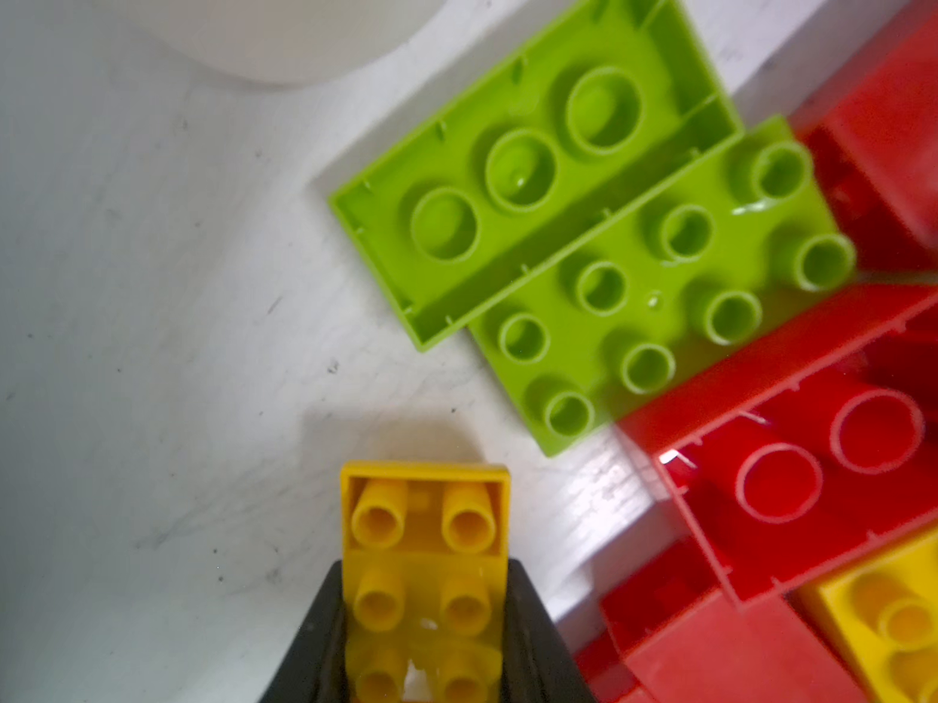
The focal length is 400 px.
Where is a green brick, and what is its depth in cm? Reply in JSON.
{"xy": [601, 108], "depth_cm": 7.1}
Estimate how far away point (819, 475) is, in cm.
6.7
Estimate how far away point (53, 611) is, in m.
0.111
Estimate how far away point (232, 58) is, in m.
0.082
